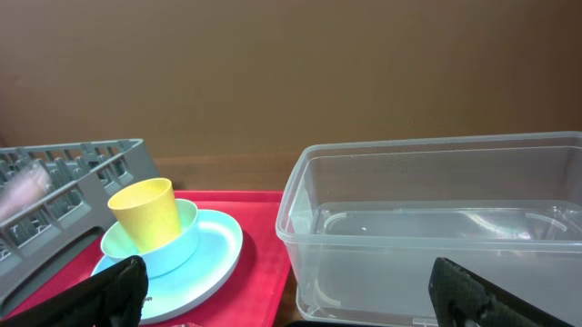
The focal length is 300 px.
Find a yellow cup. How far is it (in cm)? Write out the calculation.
Position in the image: (142, 204)
Edges: (123, 227), (175, 201)
Apparent size = √((175 − 123)² + (227 − 201)²) = 58 px
True size ≈ 6.6 cm
Depth = focal length × true size / apparent size = 300 × 6.6 / 58 = 34.1 cm
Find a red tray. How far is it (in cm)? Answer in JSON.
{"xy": [243, 304], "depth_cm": 30.0}
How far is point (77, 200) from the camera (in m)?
0.418
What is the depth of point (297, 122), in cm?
60.9
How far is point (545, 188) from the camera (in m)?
0.340
